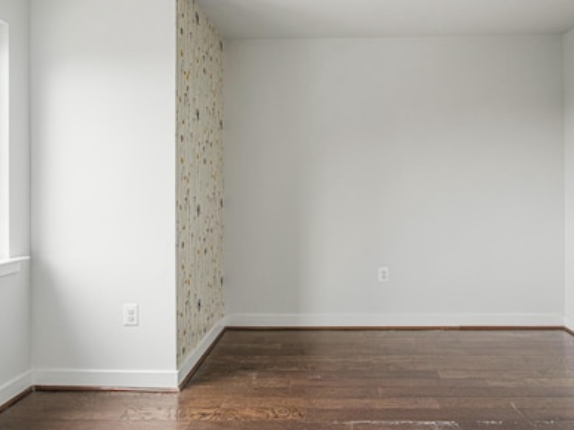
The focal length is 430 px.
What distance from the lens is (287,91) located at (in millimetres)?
3579

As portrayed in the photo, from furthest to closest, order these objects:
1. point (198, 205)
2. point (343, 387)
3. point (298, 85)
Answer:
point (298, 85), point (198, 205), point (343, 387)

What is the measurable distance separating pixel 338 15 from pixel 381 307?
7.59 feet

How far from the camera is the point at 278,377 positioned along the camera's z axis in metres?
2.72

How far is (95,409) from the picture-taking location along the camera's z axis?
2446 millimetres

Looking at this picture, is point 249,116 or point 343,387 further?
point 249,116

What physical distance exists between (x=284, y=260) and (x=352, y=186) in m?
0.84

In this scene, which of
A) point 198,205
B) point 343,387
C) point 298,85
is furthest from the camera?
point 298,85

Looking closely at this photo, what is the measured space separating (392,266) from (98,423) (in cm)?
229

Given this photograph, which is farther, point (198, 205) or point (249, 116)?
point (249, 116)

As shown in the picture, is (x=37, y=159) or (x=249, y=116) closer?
(x=37, y=159)

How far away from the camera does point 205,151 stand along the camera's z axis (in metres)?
3.16

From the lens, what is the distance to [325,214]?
11.8 feet

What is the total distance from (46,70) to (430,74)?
2727 millimetres

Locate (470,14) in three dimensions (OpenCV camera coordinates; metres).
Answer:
(1.33, -1.45, 2.91)

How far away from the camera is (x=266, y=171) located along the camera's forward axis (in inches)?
143

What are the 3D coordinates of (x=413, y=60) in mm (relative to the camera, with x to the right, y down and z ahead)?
(1056, -1291, 3437)

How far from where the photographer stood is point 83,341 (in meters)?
2.70

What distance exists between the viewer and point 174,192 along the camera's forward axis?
8.48 feet

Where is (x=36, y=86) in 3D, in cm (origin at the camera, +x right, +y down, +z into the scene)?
(-145, -75, 265)

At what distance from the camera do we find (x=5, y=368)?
253 centimetres

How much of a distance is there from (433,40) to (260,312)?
2.69 meters

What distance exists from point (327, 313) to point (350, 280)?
0.34m
